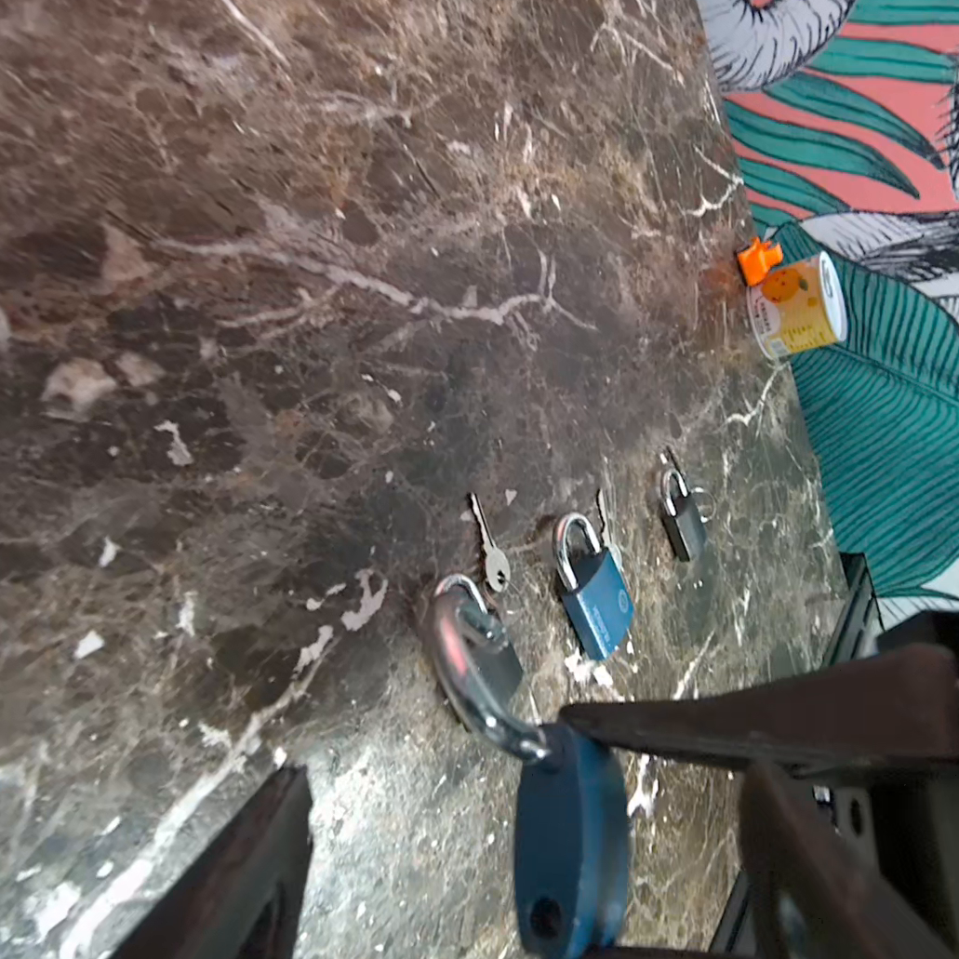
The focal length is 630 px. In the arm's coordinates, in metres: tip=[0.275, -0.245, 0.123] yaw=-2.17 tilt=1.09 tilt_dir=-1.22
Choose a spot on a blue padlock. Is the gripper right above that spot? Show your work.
Blue padlock: pixel (568, 847)
Where the gripper would land: (192, 750)
Gap right in the image ≈ 0.031 m
Gap up in the image ≈ -0.013 m
Image right, in the arm's axes = (cos(yaw), sin(yaw)) = (cos(-2.17), sin(-2.17)) = (-0.564, -0.826)
Image up, in the arm's axes = (-sin(yaw), cos(yaw)) = (0.826, -0.564)
Move = gap right · image right + gap up · image up = 0.031 · (-0.564, -0.826) + (-0.013) · (0.826, -0.564) = (-0.028, -0.018) m
New position = tip + move = (0.275, -0.245) + (-0.028, -0.018) = (0.247, -0.263) m
Distance to move = √((-0.028)² + (-0.018)²) = 0.033 m
Lined up (within 0.02 m)? 0.033 ≥ 0.02, so no
